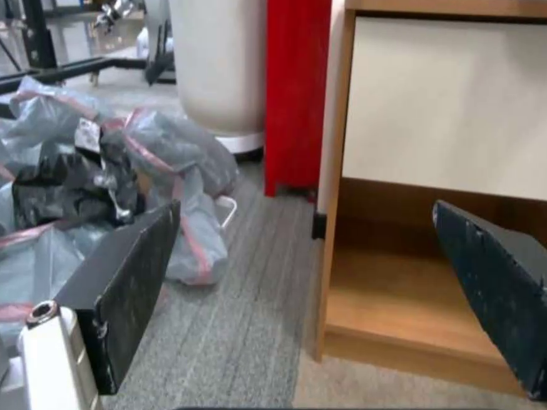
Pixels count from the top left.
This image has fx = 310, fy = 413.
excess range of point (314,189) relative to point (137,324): 88 cm
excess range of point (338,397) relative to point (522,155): 15 cm
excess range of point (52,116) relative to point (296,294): 21 cm
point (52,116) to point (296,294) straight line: 80 cm
